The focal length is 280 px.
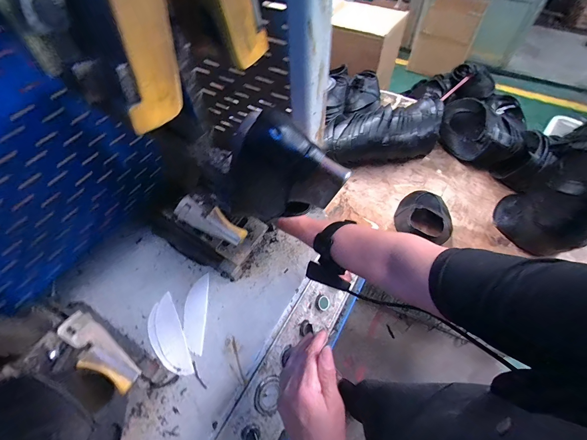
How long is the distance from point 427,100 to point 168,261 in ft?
3.386

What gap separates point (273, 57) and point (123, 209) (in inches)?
18.81

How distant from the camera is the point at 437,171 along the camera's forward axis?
3.418 ft

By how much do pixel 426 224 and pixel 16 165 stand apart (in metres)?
0.951

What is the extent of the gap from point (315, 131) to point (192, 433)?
540 mm

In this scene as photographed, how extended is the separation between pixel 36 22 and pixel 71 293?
0.555 m

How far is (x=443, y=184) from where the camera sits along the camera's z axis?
99.4 cm

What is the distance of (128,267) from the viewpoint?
607 mm

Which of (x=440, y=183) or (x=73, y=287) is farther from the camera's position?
(x=440, y=183)

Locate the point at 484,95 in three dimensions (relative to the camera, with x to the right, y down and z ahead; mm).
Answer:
(1096, -716, 1623)

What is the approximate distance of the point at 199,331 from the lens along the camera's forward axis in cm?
52.8

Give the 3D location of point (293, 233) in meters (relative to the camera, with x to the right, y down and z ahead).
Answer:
(0.001, 0.023, 0.488)

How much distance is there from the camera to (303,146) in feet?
0.999

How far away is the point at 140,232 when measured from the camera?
0.658 m

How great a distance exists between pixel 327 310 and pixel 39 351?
46.1 cm

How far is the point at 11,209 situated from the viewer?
0.484 m

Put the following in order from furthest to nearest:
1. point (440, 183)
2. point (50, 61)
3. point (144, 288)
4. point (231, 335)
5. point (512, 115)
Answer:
1. point (512, 115)
2. point (440, 183)
3. point (144, 288)
4. point (231, 335)
5. point (50, 61)

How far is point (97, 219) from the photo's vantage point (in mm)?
616

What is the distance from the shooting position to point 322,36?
0.399m

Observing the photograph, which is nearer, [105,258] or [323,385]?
[323,385]

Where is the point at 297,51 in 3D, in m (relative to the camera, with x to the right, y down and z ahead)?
(0.006, -0.239, 0.400)

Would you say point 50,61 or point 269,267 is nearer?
point 50,61

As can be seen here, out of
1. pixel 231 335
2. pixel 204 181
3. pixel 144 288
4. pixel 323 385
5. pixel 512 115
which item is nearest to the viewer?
pixel 323 385
